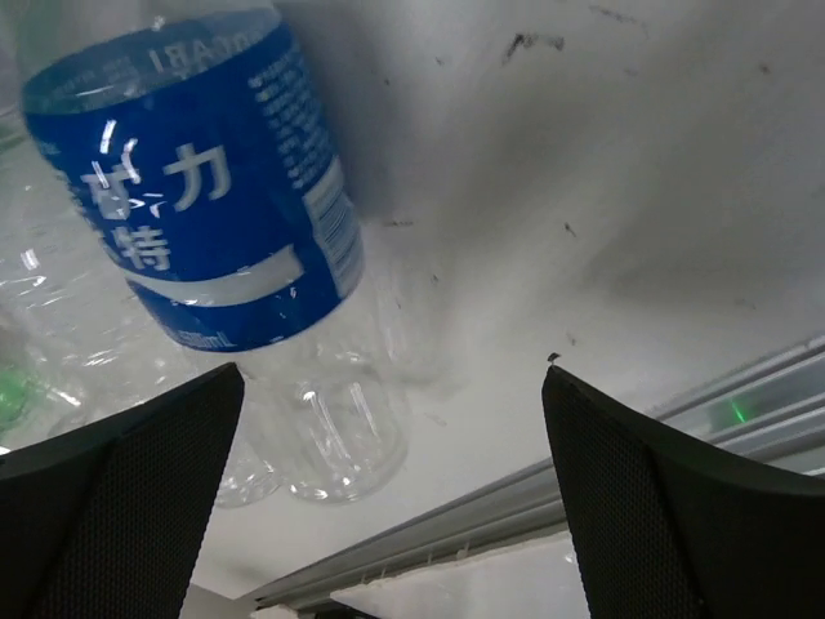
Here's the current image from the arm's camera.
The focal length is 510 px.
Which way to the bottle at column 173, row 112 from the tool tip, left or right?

left

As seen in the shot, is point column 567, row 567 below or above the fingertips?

below

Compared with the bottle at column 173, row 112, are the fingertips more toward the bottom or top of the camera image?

bottom

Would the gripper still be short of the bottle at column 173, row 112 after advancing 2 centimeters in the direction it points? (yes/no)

no

